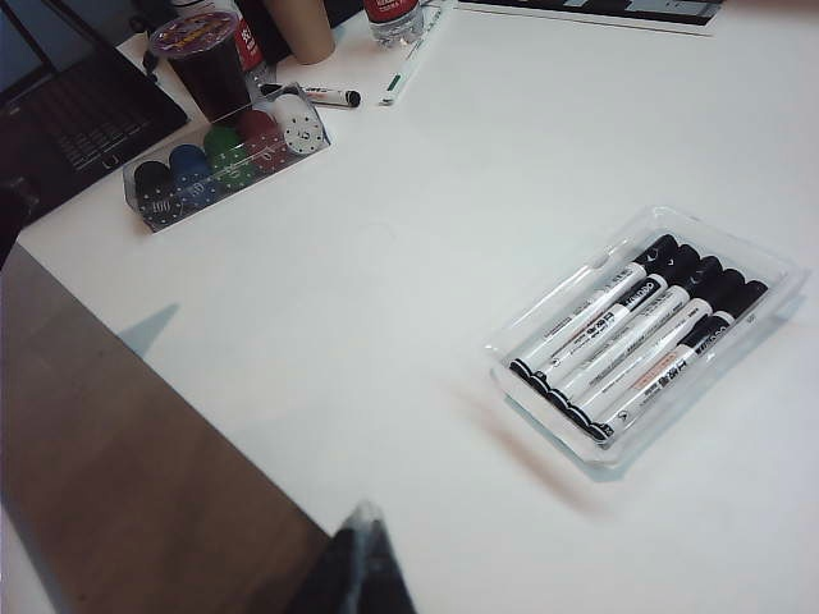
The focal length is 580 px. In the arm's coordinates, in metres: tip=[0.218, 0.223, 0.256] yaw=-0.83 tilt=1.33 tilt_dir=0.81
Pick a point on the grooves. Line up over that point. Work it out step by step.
Grooves: at (602, 335)
Where the gripper would land: below the picture
Gap right in the picture ≈ 0.068 m
Gap up in the picture ≈ 0.197 m
Picture right, in the arm's axes = (cos(yaw), sin(yaw)) = (cos(-0.83), sin(-0.83)) = (0.675, -0.738)
Picture up, in the arm's axes = (-sin(yaw), cos(yaw)) = (0.738, 0.675)
Move = gap right × picture right + gap up × picture up = 0.068 × (0.675, -0.738) + 0.197 × (0.738, 0.675) = (0.191, 0.083) m
Target = tip + move = (0.218, 0.223) + (0.191, 0.083) = (0.409, 0.306) m
Distance to move = √(0.191² + 0.083²) = 0.208 m
Lined up before moving (within 0.02 m)? 0.208 ≥ 0.02, so no
